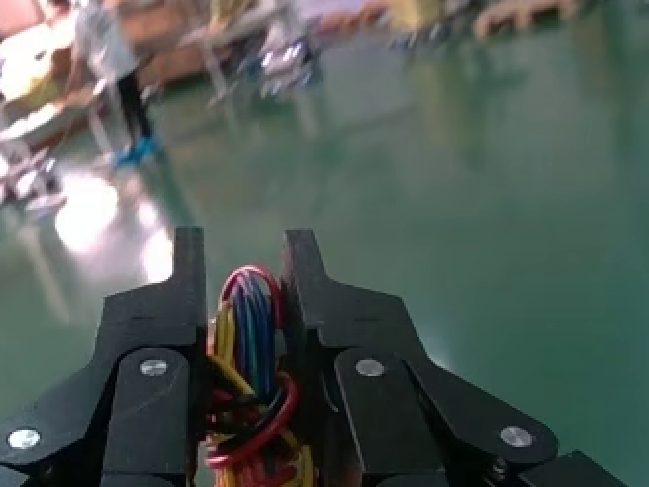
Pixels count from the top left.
- closest to lens, pixel (469, 32) or pixel (236, 240): pixel (236, 240)
- depth of pixel (586, 222): 11.3 feet
- pixel (456, 155) camera depth: 15.2 feet
- pixel (608, 127) distance to camera: 14.1 feet
- pixel (161, 246) camera depth: 15.6 feet
- pixel (361, 232) depth from viewpoint: 13.1 feet
